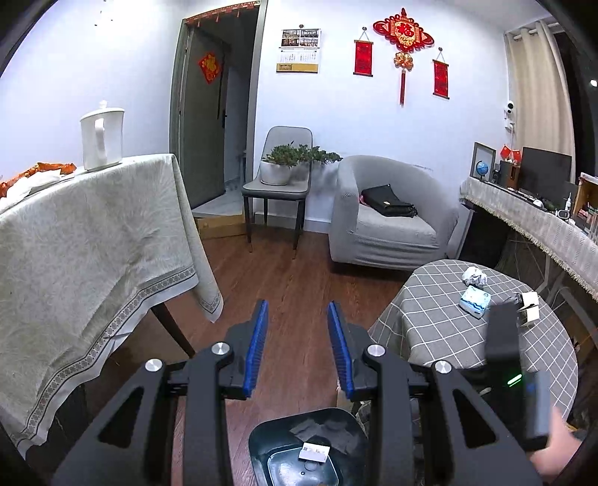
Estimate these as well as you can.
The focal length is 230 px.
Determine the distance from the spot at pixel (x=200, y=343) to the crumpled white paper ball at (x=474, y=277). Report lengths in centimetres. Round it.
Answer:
Best guess: 95 cm.
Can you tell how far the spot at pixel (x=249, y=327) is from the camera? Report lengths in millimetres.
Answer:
Roughly 101 mm.
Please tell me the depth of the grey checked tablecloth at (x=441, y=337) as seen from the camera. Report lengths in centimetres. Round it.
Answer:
Estimated at 27 cm.
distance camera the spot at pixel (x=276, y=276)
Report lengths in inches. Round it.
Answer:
I'd say 51 in.
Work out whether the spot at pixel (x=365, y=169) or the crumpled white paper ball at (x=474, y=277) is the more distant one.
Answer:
My answer is the spot at pixel (x=365, y=169).
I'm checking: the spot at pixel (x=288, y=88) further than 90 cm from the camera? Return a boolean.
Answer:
True
